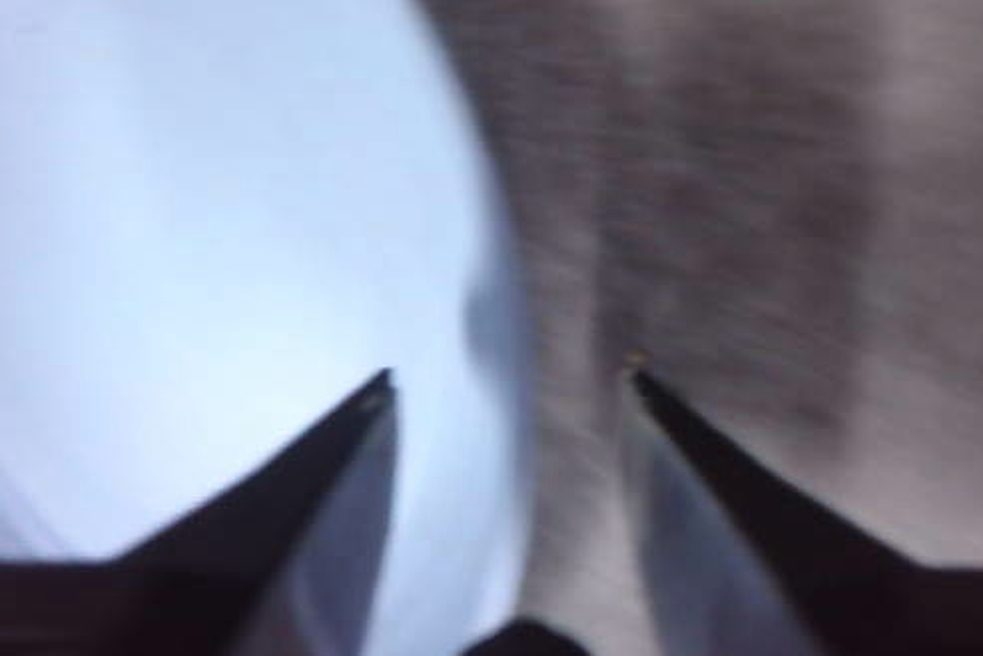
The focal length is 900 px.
How much should the claw move across and up or down to aim at the plate at pixel (96,180)?
Left by 0.083 m, then up by 0.014 m
How far away along the pointing direction is the plate at pixel (96,180) from the gripper fingertips?
About 0.066 m
